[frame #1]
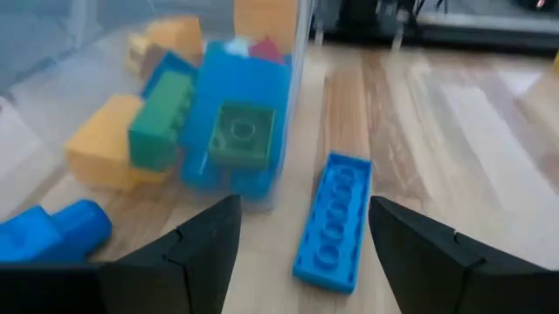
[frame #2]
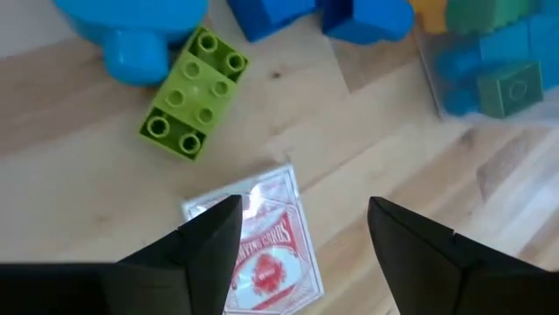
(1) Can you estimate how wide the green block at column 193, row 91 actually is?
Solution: 1.2 in
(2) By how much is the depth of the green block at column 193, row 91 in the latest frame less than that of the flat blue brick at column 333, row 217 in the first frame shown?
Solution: 1.2 in
